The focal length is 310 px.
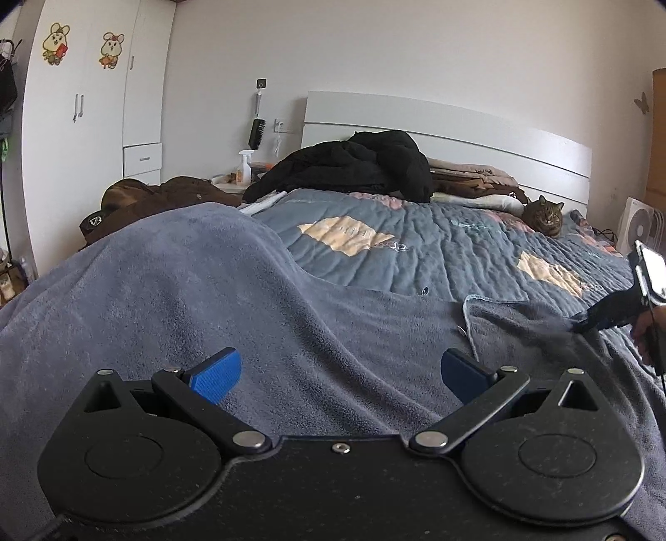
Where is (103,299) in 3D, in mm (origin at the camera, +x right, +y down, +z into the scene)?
(-231, 24, 238)

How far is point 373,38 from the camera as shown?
53.22 inches

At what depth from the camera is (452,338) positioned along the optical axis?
356 millimetres

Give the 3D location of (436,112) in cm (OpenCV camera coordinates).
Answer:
(49.8, -83.6, 139.5)

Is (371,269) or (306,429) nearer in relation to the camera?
(306,429)

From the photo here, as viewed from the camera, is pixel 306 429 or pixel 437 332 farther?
pixel 437 332

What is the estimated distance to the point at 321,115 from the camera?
1508 millimetres

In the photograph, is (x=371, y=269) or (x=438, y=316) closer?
(x=438, y=316)

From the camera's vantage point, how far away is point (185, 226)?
0.349 meters

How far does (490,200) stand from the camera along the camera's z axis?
1215 mm

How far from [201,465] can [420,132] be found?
164.5 cm

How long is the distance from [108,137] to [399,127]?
1674 millimetres

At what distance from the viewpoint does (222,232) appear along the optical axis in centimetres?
35.7

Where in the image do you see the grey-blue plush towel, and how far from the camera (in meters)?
(175,290), 0.274 meters

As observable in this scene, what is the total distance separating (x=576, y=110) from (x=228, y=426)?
2.066 meters

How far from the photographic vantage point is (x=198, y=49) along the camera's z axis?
4.955 feet

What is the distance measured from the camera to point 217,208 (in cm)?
41.0

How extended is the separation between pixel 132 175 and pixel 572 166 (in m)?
2.678
